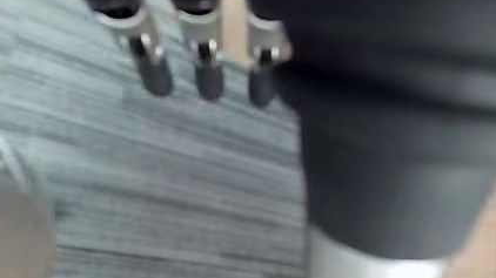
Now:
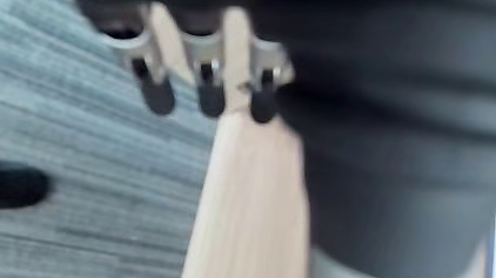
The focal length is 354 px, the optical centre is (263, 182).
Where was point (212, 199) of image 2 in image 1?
hidden
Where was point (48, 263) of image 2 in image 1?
out of view
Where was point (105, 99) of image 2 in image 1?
[246, 139]
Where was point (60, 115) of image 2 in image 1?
[215, 157]
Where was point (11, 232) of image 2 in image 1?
[187, 260]
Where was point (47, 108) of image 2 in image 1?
[206, 152]
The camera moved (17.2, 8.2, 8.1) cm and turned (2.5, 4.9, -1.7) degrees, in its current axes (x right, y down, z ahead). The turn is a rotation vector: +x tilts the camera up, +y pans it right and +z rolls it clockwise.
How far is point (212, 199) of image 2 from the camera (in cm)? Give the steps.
In image 1: hidden, so can't triangulate
Depth: about 63.4 cm
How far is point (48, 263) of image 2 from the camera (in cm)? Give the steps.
In image 1: out of view, so can't triangulate
Depth: about 52.3 cm
